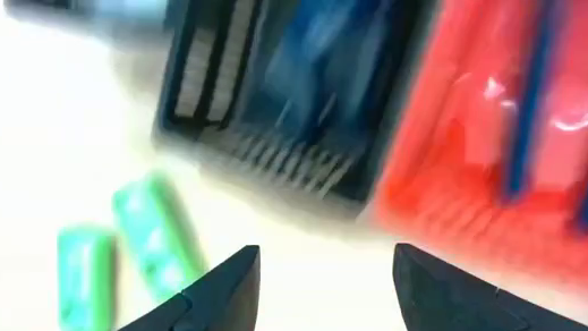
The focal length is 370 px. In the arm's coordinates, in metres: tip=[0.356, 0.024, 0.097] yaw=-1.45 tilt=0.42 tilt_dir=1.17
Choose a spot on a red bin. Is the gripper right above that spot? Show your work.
Red bin: at (528, 125)
Going straight down, the gripper lands at: (387, 209)
Gap right in the image ~ 0.065 m
Gap up in the image ~ 0.045 m
Image right, in the arm's axes = (cos(yaw), sin(yaw)) = (cos(-1.45), sin(-1.45)) = (0.121, -0.993)
Image up, in the arm's axes = (-sin(yaw), cos(yaw)) = (0.993, 0.121)
Move = gap right * image right + gap up * image up = 0.065 * (0.121, -0.993) + 0.045 * (0.993, 0.121) = (0.053, -0.059) m
Goal = tip + move = (0.356, 0.024) + (0.053, -0.059) = (0.409, -0.035) m
Distance to move = sqrt(0.053**2 + (-0.059)**2) = 0.079 m
Lined up (within 0.02 m)? 0.079 >= 0.02, so no
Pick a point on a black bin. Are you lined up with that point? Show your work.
Black bin: at (278, 92)
Going straight down, the gripper lands at: (387, 209)
Gap right in the image ~ -0.058 m
Gap up in the image ~ 0.063 m
Image right, in the arm's axes = (cos(yaw), sin(yaw)) = (cos(-1.45), sin(-1.45)) = (0.121, -0.993)
Image up, in the arm's axes = (-sin(yaw), cos(yaw)) = (0.993, 0.121)
Move = gap right * image right + gap up * image up = -0.058 * (0.121, -0.993) + 0.063 * (0.993, 0.121) = (0.056, 0.065) m
Goal = tip + move = (0.356, 0.024) + (0.056, 0.065) = (0.412, 0.089) m
Distance to move = sqrt(0.056**2 + 0.065**2) = 0.086 m
Lined up (within 0.02 m)? 0.086 >= 0.02, so no
